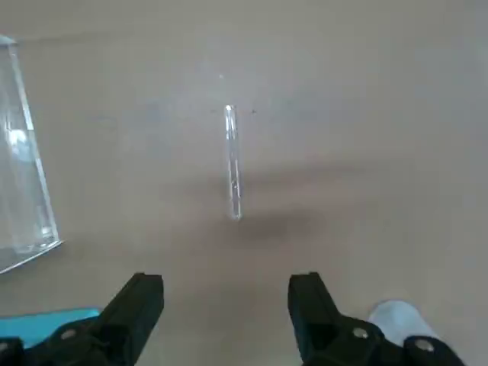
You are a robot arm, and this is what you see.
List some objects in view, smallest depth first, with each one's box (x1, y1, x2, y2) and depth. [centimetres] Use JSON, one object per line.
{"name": "clear glass tube", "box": [224, 105, 242, 220], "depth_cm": 44.6}
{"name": "blue plastic object", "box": [0, 308, 100, 348], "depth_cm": 47.6}

